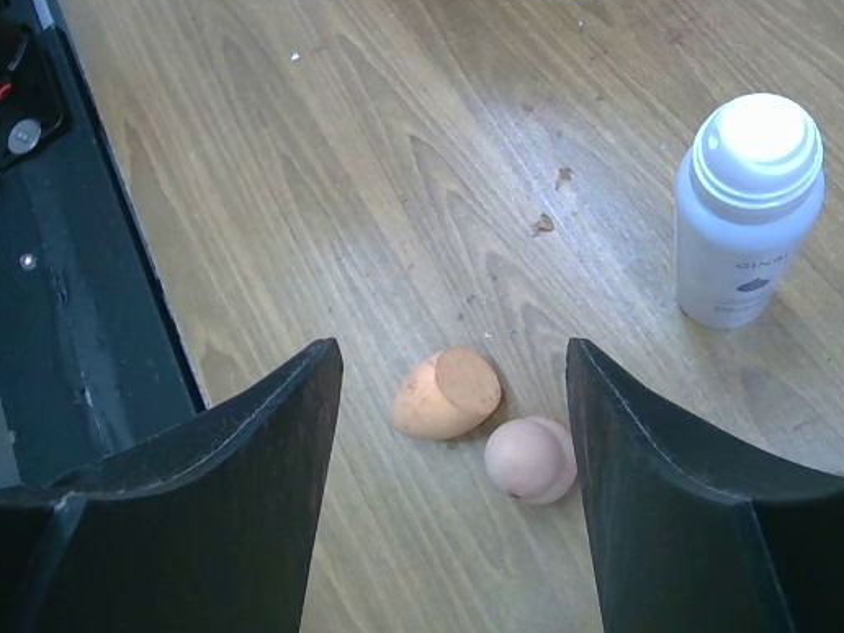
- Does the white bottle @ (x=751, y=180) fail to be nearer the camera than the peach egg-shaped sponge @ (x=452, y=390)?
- no
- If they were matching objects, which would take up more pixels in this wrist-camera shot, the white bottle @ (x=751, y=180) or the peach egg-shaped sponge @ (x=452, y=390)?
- the white bottle
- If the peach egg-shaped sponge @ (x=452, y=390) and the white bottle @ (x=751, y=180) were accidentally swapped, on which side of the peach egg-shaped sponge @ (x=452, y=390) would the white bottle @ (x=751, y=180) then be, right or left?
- left
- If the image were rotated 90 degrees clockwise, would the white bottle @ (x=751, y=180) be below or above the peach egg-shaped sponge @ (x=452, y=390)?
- below
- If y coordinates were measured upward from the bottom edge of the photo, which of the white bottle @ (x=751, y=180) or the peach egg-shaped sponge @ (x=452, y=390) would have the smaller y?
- the peach egg-shaped sponge
